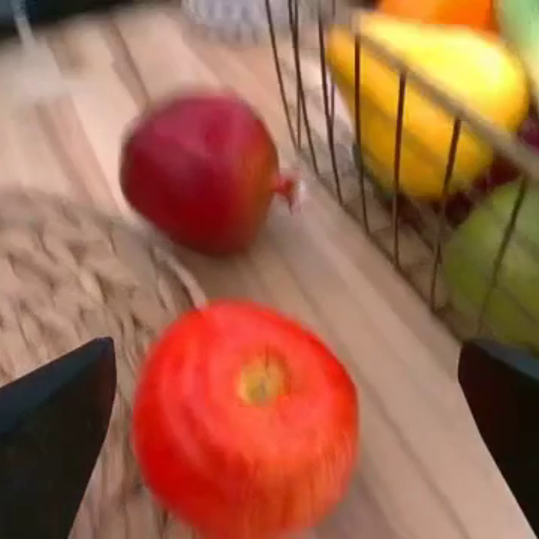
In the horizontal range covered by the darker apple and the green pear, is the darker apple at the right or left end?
left
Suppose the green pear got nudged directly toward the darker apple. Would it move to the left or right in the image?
left
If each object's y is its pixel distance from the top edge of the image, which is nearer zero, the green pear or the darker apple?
the darker apple
